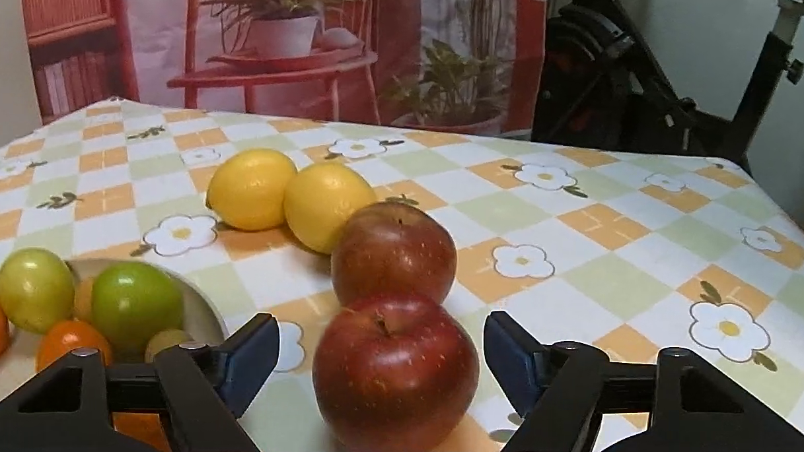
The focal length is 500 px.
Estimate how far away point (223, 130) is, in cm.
53.8
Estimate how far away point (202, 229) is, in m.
0.342
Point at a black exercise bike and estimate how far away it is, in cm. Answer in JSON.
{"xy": [608, 94], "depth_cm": 121.0}
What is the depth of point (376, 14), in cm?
104.7
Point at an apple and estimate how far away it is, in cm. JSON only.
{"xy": [395, 368], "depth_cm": 15.4}
